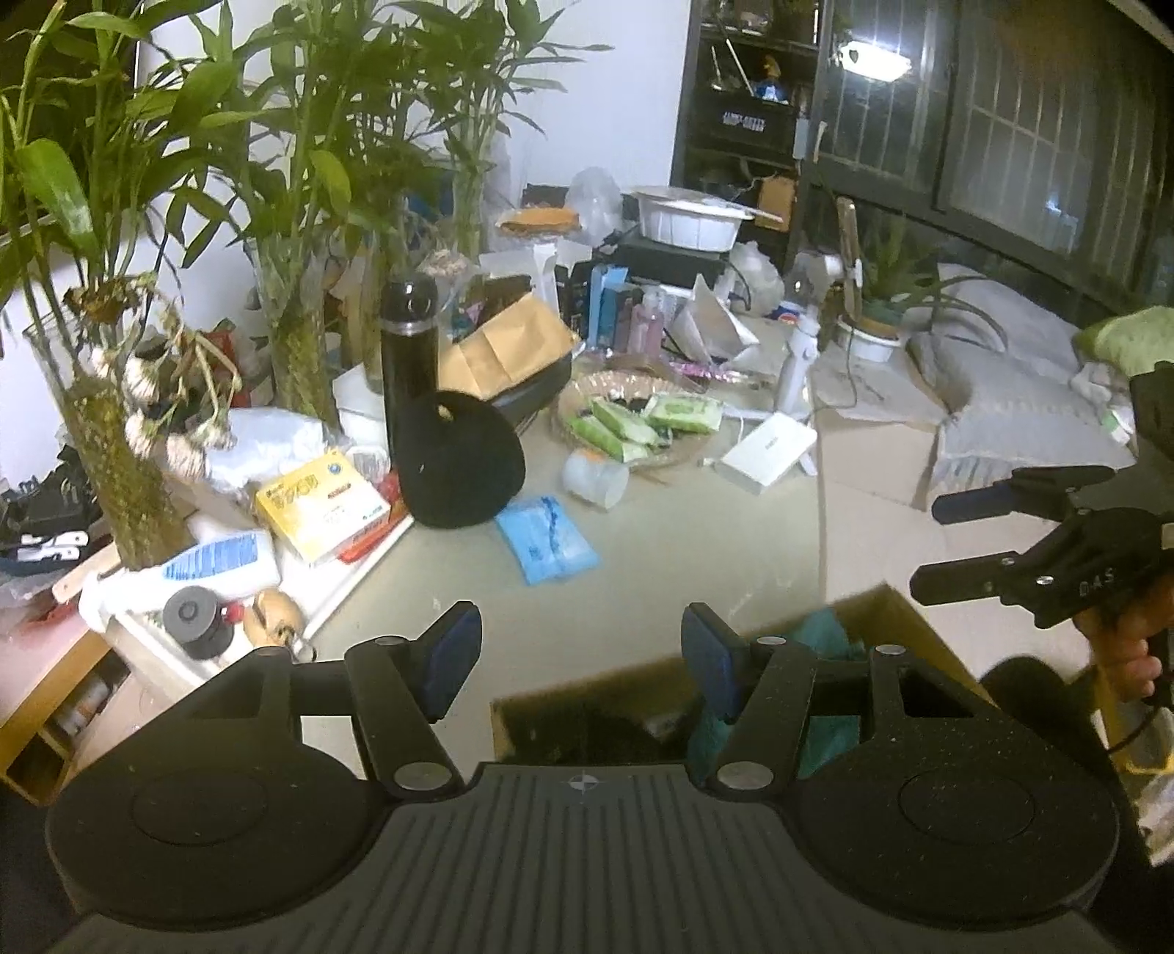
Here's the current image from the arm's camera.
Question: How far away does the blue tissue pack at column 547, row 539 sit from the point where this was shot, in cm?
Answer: 55.9 cm

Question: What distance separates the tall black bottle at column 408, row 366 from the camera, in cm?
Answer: 54.9 cm

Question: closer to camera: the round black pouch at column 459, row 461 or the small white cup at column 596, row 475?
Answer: the round black pouch

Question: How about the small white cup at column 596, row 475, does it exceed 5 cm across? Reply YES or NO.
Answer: YES

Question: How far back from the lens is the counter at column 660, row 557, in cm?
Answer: 57.7 cm

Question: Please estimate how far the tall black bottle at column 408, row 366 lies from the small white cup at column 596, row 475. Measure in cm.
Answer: 24.0 cm

